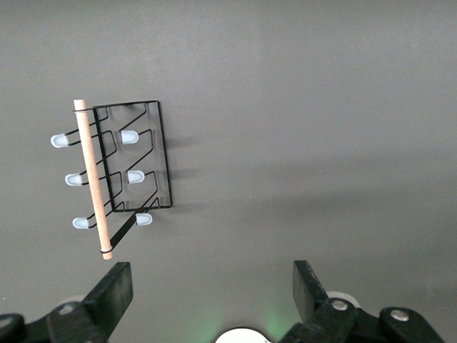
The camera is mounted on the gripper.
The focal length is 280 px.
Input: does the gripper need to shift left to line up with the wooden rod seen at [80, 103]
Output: yes
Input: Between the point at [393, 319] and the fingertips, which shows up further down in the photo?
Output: the point at [393, 319]
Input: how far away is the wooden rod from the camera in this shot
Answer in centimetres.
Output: 38.2 centimetres
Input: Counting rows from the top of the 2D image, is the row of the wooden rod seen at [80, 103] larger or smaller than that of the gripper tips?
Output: smaller
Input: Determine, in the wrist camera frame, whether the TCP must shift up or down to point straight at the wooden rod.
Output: up
